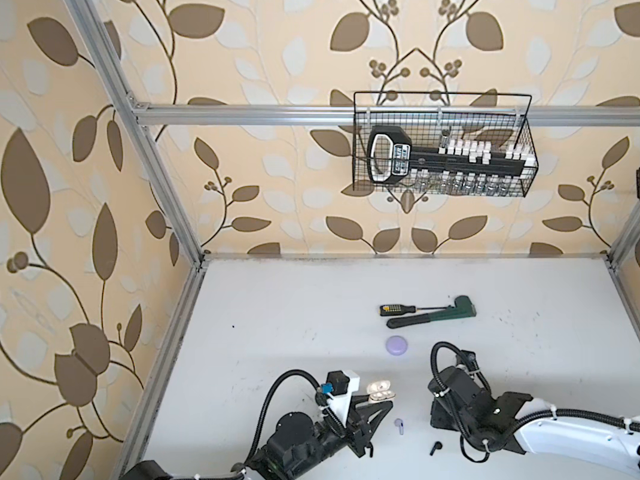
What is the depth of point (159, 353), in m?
1.092
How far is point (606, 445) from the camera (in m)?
0.502
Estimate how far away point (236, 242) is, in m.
1.230
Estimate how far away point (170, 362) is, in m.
1.043
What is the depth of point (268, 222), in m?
1.185
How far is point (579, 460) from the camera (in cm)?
54.9
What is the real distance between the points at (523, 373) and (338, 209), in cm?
60.6
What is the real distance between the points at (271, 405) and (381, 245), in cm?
62.0
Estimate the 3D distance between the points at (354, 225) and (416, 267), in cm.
20.7
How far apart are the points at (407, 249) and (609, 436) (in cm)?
82.3
